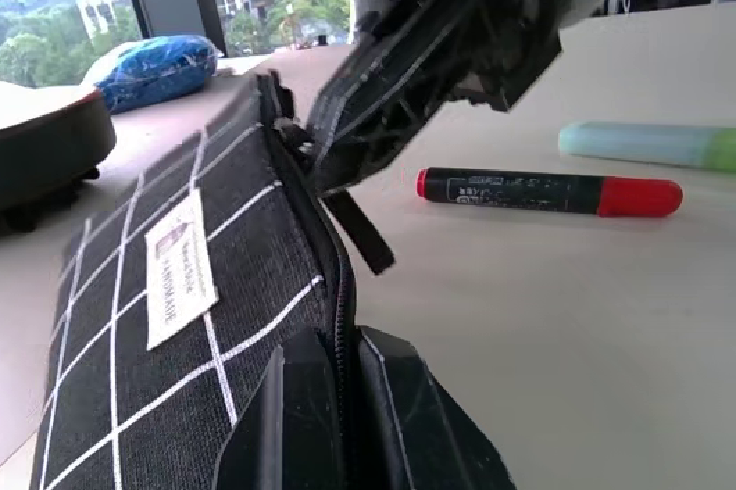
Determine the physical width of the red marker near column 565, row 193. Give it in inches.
0.7 in.

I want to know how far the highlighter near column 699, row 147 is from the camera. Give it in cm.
27.1 cm.

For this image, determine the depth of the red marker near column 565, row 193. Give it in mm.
261 mm.

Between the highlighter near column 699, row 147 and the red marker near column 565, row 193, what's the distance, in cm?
7.7 cm.

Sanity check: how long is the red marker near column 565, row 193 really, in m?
0.121 m.

